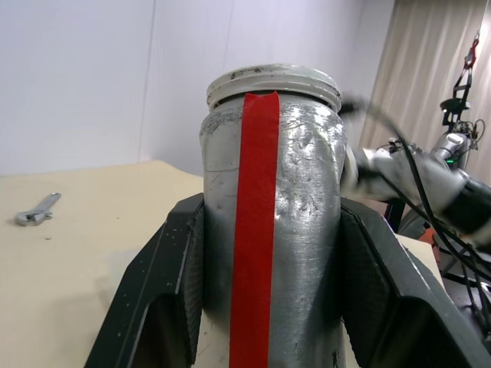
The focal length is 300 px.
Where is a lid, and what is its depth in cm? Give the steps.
Location: (271, 77)
Edge pixels: (209, 86), (336, 88)
Size in the image = sqrt((336 - 209)^2 + (88 - 86)^2) = 127 px
Actual size ≈ 3.8 cm
Distance = focal length * actual size / size in the image = 300 * 3.8 / 127 = 9.0 cm
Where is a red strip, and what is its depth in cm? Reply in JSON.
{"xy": [255, 221], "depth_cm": 7.2}
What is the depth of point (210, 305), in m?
0.078
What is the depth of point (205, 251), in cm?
8.3
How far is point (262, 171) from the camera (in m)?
0.075
